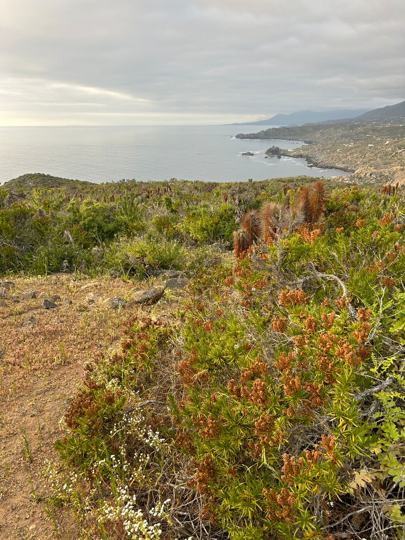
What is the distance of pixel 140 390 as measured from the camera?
3.37 metres

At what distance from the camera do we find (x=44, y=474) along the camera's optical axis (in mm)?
2578

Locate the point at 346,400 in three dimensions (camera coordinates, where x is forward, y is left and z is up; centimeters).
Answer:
(157, -76, -69)

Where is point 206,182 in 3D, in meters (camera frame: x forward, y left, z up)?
(33.22, -0.47, 9.72)

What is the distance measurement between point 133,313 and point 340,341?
3.76 meters

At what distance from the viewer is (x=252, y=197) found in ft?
32.3

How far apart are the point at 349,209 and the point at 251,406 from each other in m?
4.76

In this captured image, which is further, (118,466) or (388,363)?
(118,466)

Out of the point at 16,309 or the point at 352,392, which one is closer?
the point at 352,392

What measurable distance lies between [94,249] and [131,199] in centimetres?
971

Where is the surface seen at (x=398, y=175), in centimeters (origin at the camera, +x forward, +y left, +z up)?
(3023, -1982, 956)

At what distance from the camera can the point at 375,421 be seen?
6.14ft

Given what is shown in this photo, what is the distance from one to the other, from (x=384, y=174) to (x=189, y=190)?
109 ft

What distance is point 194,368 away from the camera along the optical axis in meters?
2.53

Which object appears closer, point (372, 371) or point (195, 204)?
point (372, 371)

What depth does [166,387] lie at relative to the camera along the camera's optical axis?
10.8 feet

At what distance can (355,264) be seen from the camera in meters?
3.07

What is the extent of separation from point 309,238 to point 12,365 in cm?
396

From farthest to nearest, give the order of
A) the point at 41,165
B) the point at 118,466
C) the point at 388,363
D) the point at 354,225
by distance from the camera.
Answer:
the point at 41,165, the point at 354,225, the point at 118,466, the point at 388,363

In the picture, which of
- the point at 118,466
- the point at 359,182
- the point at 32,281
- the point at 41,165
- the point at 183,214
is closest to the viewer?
the point at 118,466

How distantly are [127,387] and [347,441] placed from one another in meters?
2.40

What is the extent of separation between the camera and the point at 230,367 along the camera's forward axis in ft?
8.69

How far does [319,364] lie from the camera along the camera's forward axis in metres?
1.69
